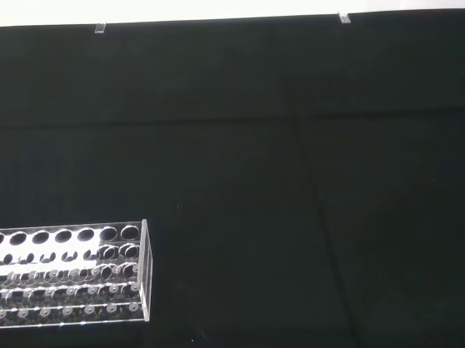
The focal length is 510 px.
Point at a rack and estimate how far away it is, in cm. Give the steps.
Location: (50, 273)
Endpoints: (43, 226), (48, 325)
Size in pixels = sqrt((48 - 43)^2 + (325 - 226)^2) = 99 px
Actual size: about 10.7 cm
Depth = focal length * actual size / size in pixels = 510 * 10.7 / 99 = 55.1 cm
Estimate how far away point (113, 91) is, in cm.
87.5
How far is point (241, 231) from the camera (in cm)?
64.1
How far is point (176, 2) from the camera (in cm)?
170.7
